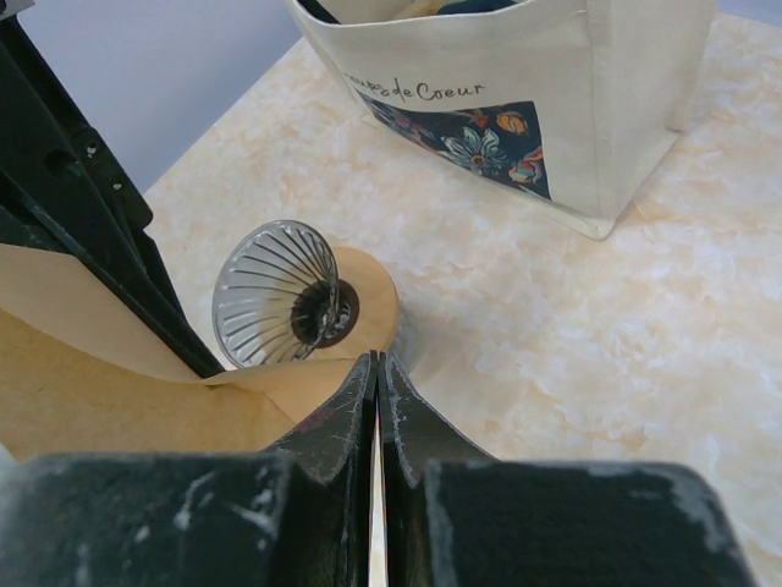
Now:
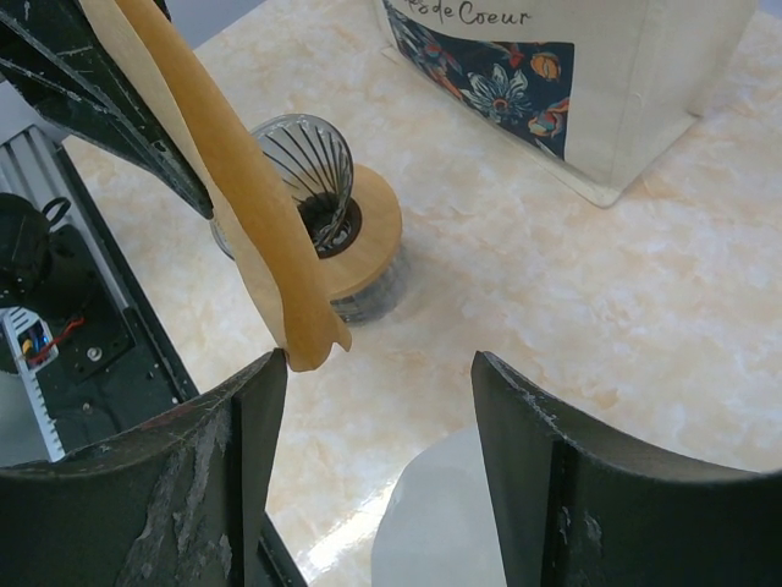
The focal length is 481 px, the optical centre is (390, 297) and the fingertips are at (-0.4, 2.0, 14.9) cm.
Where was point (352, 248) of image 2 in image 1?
[353, 333]
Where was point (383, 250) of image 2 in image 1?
[382, 331]
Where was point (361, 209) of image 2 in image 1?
[356, 292]
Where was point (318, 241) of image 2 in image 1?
[323, 328]
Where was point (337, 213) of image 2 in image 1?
[332, 301]
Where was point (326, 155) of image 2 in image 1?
[312, 252]
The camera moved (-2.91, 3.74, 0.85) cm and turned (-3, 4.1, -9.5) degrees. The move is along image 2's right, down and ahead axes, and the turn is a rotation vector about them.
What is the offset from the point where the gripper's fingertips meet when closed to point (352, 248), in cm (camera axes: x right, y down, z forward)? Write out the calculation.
In image 1: (353, 333)
Lens distortion: small
Corrected for the turn = (353, 333) rotated by (3, -4.1, 9.5) degrees = (315, 299)
Disparity in y = 299 - 248 = 51 px
Pixels from centre = 299 - 297 = 2 px
Depth = (focal length * move down - pixels from centre * move ahead) / disparity = (481 * 3.74 - 2 * 0.85) / 51 = (1798.94 - 1.7) / 51 = 1797.24 / 51 = 35.2 cm
Right of the camera = (x - centre x) * depth / focal length = (352 - 390) * 35.2 / 481 = -2.8 cm
Down from the camera = (y - centre y) * depth / focal length = (248 - 297) * 35.2 / 481 = -3.6 cm
Offset = (right, down, depth) - fingertips = (-2.8, -3.6, 35.2) - (-0.4, 2.0, 14.9) = (-2.4, -5.6, 20.3) cm
Would the fingertips close on that exact spot? no
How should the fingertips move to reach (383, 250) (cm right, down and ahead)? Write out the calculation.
In image 1: (382, 331)
Lens distortion: small
Corrected for the turn = (382, 331) rotated by (3, -4.1, 9.5) degrees = (344, 301)
Disparity in y = 301 - 250 = 51 px
Pixels from centre = 301 - 297 = 4 px
Depth = (focal length * move down - pixels from centre * move ahead) / disparity = (481 * 3.74 - 4 * 0.85) / 51 = (1798.94 - 3.4) / 51 = 1795.54 / 51 = 35.2 cm
Right of the camera = (x - centre x) * depth / focal length = (383 - 390) * 35.2 / 481 = -0.5 cm
Down from the camera = (y - centre y) * depth / focal length = (250 - 297) * 35.2 / 481 = -3.4 cm
Offset = (right, down, depth) - fingertips = (-0.5, -3.4, 35.2) - (-0.4, 2.0, 14.9) = (-0.1, -5.4, 20.3) cm
Would the fingertips close on that exact spot? no
